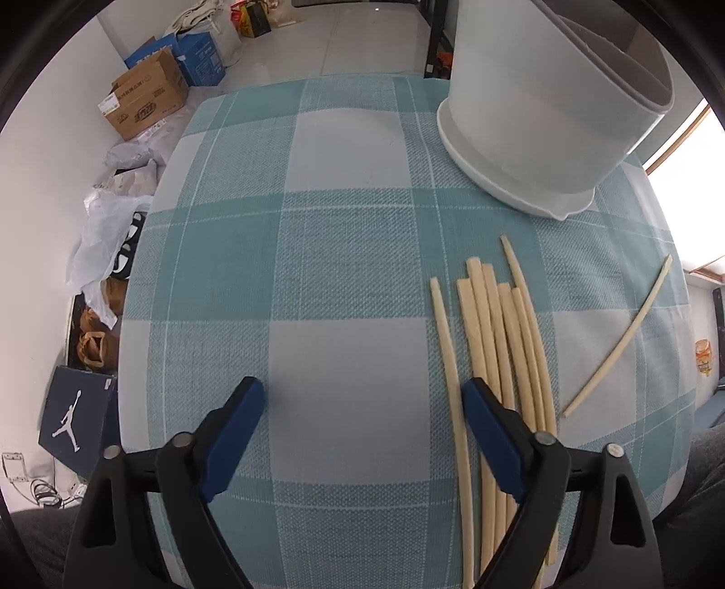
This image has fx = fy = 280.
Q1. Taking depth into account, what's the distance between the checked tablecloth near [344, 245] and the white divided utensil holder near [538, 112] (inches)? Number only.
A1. 4.3

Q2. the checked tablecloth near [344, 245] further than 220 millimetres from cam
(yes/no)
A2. no

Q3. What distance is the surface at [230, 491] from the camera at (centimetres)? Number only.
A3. 10.2

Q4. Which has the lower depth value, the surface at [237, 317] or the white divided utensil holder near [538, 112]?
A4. white divided utensil holder near [538, 112]

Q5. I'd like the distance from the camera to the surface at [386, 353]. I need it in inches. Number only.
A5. 4.7

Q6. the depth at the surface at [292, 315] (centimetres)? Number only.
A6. 12.3

